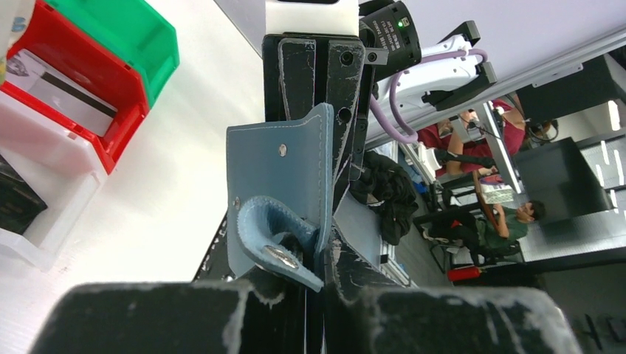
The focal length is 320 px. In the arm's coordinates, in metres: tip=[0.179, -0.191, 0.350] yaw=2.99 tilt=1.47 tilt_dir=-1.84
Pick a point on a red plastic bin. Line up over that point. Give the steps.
Red plastic bin: at (122, 122)
Going straight down, the gripper lands at: (70, 302)
Gap right in the image ≈ -0.025 m, ignoring height (the point only appears right of the landing spot because of the viewpoint)
Gap up in the image ≈ 0.213 m
Image right, in the arm's axes = (cos(yaw), sin(yaw)) = (cos(2.99), sin(2.99)) = (-0.989, 0.151)
Image up, in the arm's axes = (-sin(yaw), cos(yaw)) = (-0.151, -0.989)
Move = gap right * image right + gap up * image up = -0.025 * (-0.989, 0.151) + 0.213 * (-0.151, -0.989) = (-0.007, -0.214) m
Target = tip + move = (0.179, -0.191) + (-0.007, -0.214) = (0.172, -0.405) m
Distance to move = sqrt((-0.007)^2 + (-0.214)^2) = 0.214 m
Lined up already (within 0.02 m)? 0.214 >= 0.02, so no
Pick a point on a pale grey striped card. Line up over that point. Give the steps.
Pale grey striped card: at (70, 103)
Going straight down, the gripper lands at: (70, 302)
Gap right in the image ≈ -0.079 m
Gap up in the image ≈ 0.227 m
Image right, in the arm's axes = (cos(yaw), sin(yaw)) = (cos(2.99), sin(2.99)) = (-0.989, 0.151)
Image up, in the arm's axes = (-sin(yaw), cos(yaw)) = (-0.151, -0.989)
Move = gap right * image right + gap up * image up = -0.079 * (-0.989, 0.151) + 0.227 * (-0.151, -0.989) = (0.044, -0.236) m
Target = tip + move = (0.179, -0.191) + (0.044, -0.236) = (0.223, -0.427) m
Distance to move = sqrt(0.044^2 + (-0.236)^2) = 0.240 m
Lined up already (within 0.02 m)? 0.240 >= 0.02, so no
